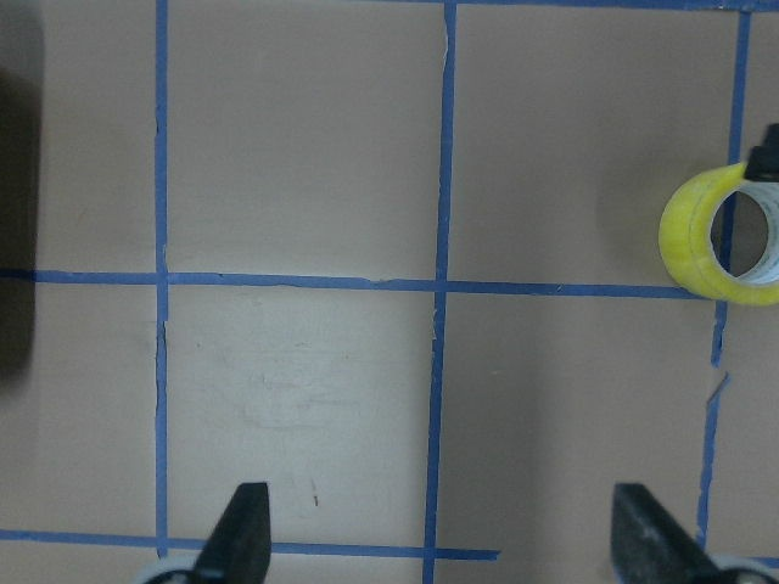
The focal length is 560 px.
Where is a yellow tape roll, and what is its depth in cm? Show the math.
Pixel: (694, 267)
Edges: (718, 168), (718, 298)
Apparent size = 298 - 168 = 130 px
Real size ≈ 10.2 cm
Depth = focal length * real size / apparent size = 560 * 10.2 / 130 = 43.9 cm
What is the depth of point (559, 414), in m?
0.496
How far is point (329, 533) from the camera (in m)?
0.508
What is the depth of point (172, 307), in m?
0.492
